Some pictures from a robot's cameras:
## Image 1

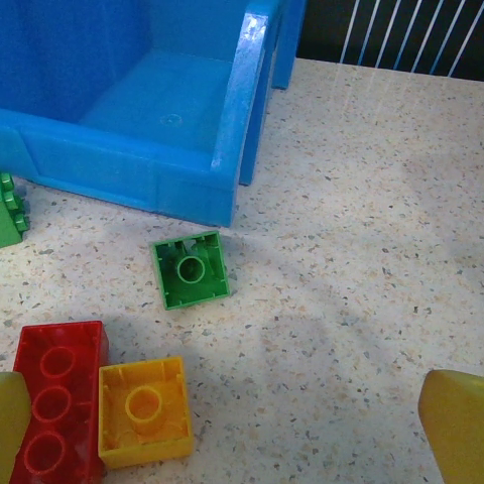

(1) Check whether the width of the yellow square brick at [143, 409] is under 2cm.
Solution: No.
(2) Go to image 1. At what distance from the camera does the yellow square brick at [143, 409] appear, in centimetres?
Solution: 14.8
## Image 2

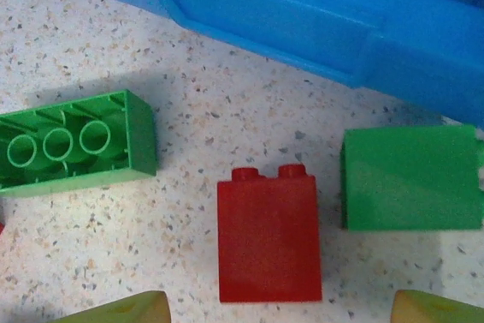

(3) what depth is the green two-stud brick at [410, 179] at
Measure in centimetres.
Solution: 10.0
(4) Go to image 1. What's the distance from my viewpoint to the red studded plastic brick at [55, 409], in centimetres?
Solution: 14.2
